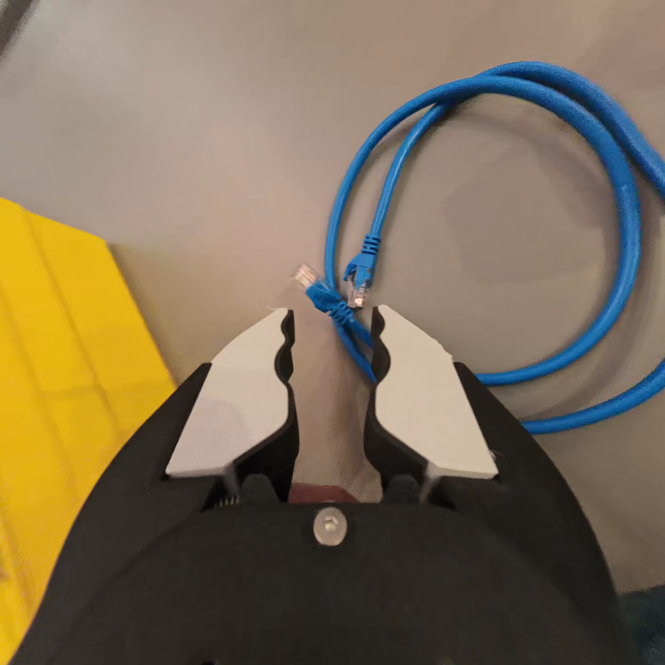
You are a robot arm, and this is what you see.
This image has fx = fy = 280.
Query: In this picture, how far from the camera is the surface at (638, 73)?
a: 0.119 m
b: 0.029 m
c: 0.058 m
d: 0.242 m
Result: a
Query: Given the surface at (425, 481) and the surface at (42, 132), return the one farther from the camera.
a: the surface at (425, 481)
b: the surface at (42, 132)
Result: b
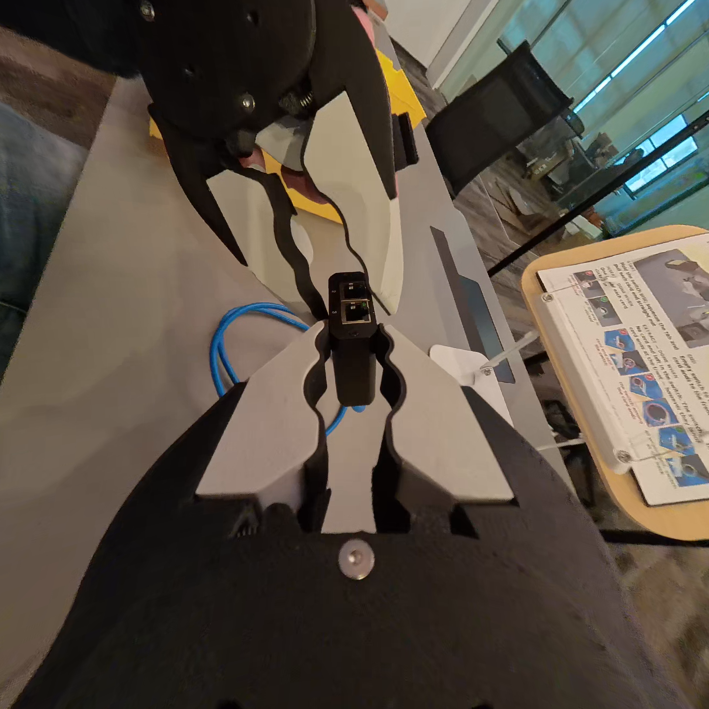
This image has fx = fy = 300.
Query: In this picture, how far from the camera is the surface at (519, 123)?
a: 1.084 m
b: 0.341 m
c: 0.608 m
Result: a
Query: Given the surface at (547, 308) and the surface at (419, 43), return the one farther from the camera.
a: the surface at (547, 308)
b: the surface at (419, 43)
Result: b
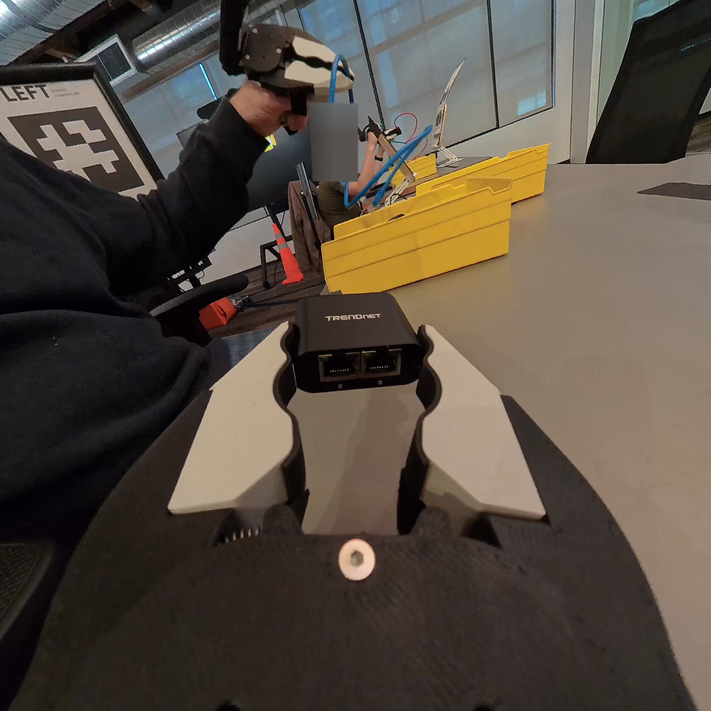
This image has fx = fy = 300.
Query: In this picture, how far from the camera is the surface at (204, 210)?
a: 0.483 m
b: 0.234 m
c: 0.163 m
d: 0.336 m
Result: a
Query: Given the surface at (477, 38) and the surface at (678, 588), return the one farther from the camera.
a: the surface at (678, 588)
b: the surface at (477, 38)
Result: b
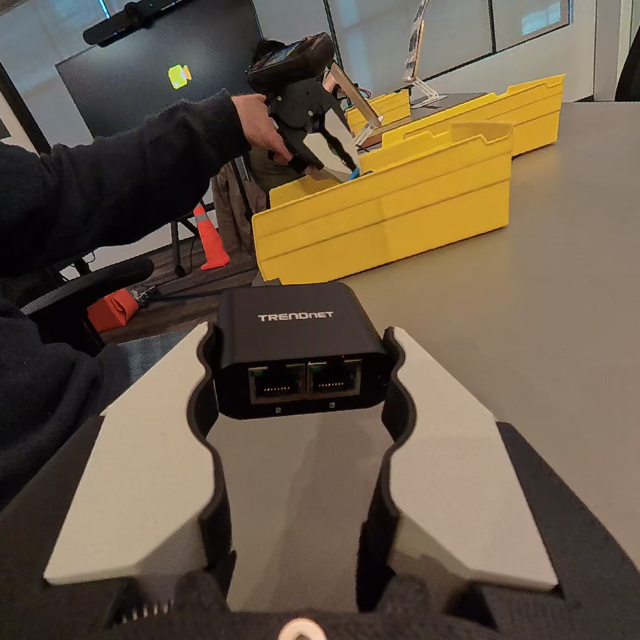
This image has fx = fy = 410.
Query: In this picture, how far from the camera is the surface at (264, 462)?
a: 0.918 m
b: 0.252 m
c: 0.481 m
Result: b
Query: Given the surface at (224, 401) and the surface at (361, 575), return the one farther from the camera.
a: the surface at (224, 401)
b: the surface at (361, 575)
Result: b
